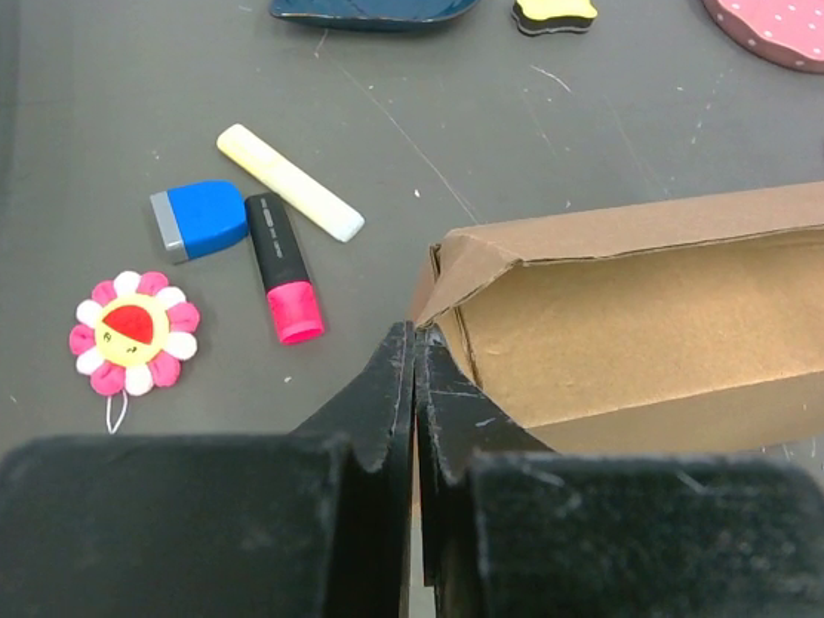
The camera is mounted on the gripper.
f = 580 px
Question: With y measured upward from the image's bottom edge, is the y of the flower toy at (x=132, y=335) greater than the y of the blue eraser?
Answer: no

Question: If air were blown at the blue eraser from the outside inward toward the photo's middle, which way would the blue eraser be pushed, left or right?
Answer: right

